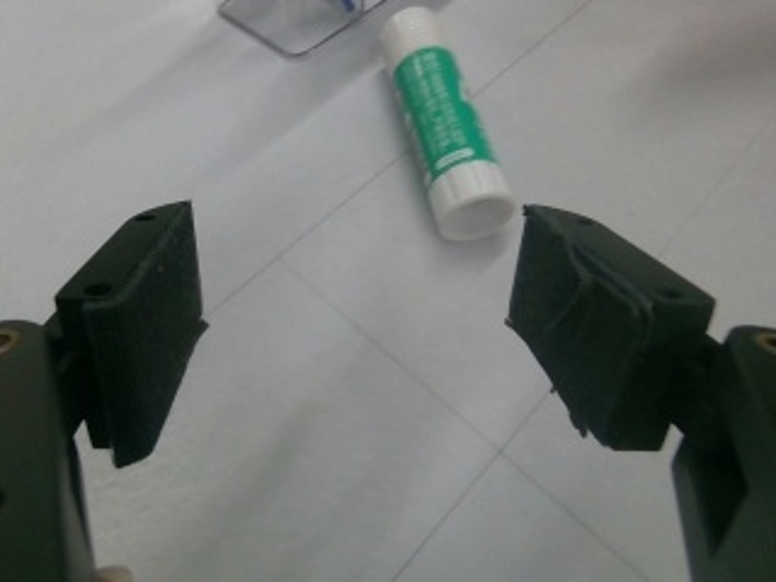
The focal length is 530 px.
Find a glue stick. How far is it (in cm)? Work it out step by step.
Location: (464, 180)
Edges: (411, 137), (474, 110)
Size in the image = sqrt((474 - 411)^2 + (137 - 110)^2) = 69 px
Real size: about 2.2 cm
Depth = focal length * real size / size in the image = 530 * 2.2 / 69 = 16.9 cm
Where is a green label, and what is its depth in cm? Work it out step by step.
Location: (442, 117)
Edges: (409, 123), (466, 102)
Size in the image = sqrt((466 - 409)^2 + (123 - 102)^2) = 61 px
Real size: about 2.0 cm
Depth = focal length * real size / size in the image = 530 * 2.0 / 61 = 17.4 cm
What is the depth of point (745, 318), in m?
0.164
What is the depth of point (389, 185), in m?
0.195
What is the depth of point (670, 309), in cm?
7.4
